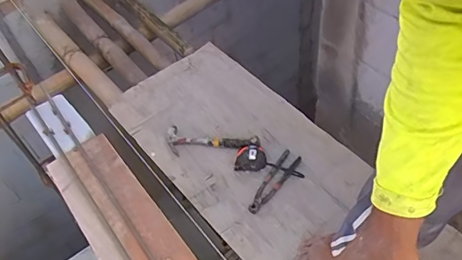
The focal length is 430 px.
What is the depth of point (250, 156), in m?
1.202
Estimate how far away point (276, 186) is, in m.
1.171
